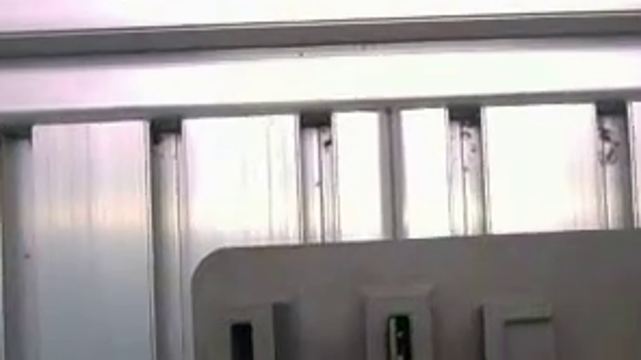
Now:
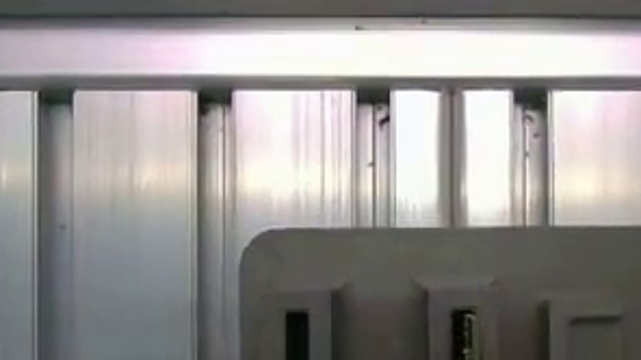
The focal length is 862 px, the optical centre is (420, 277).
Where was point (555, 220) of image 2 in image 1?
[491, 229]
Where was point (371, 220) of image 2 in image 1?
[319, 236]
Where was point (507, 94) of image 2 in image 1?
[443, 112]
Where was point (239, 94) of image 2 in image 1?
[188, 122]
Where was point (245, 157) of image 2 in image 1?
[196, 181]
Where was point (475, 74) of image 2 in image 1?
[410, 95]
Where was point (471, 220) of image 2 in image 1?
[411, 232]
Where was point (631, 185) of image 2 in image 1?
[564, 193]
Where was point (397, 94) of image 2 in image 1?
[338, 116]
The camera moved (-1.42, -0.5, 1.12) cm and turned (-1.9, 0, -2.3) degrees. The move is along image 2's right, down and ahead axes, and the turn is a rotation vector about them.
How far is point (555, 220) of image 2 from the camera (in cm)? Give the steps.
Same point in image 1: (491, 229)
Lens distortion: small
Without the rotation = (491, 229) rotated by (1.9, 0, 2.3) degrees = (494, 203)
Disparity in x = 494 - 555 = -61 px
Pixels from centre = 494 - 420 = 74 px
Depth = (focal length × move right - pixels from centre × move ahead) / disparity = (862 × (-1.42) - 74 × 1.12) / (-61) = (-1224.04 - 82.88) / (-61) = -1306.92 / (-61) = 21.4 cm
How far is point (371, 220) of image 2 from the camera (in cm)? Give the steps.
Same point in image 1: (319, 236)
Lens distortion: small
Without the rotation = (319, 236) rotated by (1.9, 0, 2.3) degrees = (321, 203)
Disparity in x = 321 - 371 = -50 px
Pixels from centre = 321 - 420 = -99 px
Depth = (focal length × move right - pixels from centre × move ahead) / disparity = (862 × (-1.42) - (-99) × 1.12) / (-50) = (-1224.04 - (-110.88)) / (-50) = -1113.16 / (-50) = 22.3 cm
